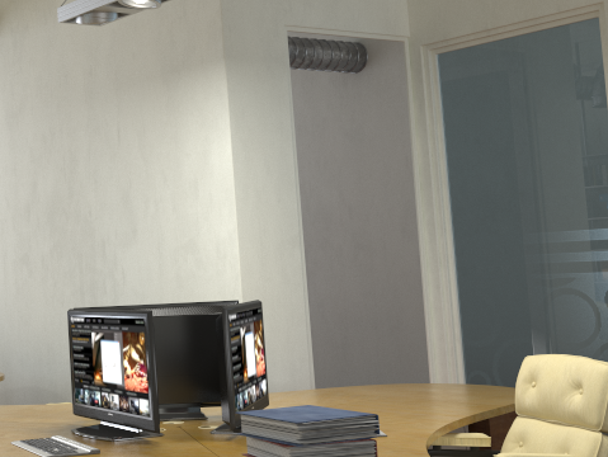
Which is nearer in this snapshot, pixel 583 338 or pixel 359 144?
pixel 583 338

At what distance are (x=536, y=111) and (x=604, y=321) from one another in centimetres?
139

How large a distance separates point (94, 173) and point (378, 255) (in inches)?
195

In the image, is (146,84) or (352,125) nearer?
(146,84)

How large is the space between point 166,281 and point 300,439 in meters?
4.10

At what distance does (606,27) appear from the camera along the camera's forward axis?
7.65 m

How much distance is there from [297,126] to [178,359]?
26.2 feet

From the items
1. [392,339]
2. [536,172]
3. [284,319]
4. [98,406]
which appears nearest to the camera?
[98,406]

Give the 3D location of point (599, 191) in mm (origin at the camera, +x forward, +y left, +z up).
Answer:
(7779, -1730, 240)

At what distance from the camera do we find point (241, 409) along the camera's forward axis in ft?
16.3

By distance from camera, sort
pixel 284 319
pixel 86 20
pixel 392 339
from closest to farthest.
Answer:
pixel 86 20, pixel 284 319, pixel 392 339

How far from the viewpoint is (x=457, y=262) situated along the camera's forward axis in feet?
27.8

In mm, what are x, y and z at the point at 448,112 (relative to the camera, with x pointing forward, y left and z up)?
(8477, -957, 814)

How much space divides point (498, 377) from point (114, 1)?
3902mm

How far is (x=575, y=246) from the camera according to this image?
7.90m

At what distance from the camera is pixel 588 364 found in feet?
16.7

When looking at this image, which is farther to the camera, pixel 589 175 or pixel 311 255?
pixel 311 255

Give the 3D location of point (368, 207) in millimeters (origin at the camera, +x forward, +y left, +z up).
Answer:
(12670, -641, 226)

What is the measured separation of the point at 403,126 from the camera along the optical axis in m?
12.3

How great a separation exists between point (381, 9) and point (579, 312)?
7.85 feet

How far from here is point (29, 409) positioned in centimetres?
601

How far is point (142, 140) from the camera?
785 centimetres

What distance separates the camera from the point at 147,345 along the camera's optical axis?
4.74 metres
